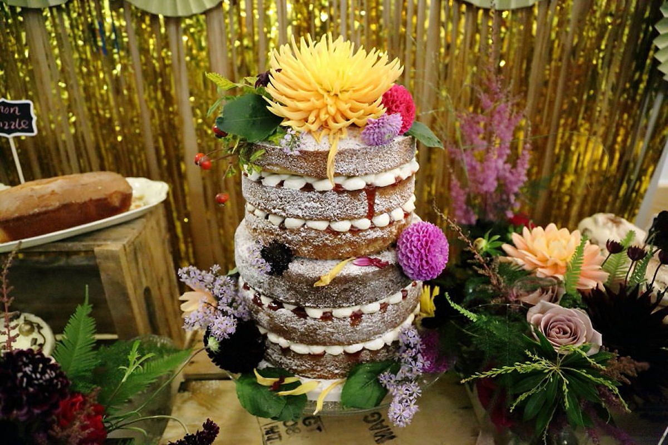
What depth does the camera see the green foliage sprig located at [554, 383] at? I need it in cm. Round it. Write numbers in words.

sixty-two centimetres

Distance from the wooden crate located at [107, 277] to the green foliage sprig located at [554, 383]? I need it in cm. Round it. Write numbers in words.

fifty-eight centimetres

Give the depth of the wooden crate located at [107, 277] relative to the camera. I need it in cm. Round it. Write numbers in words.

eighty-one centimetres

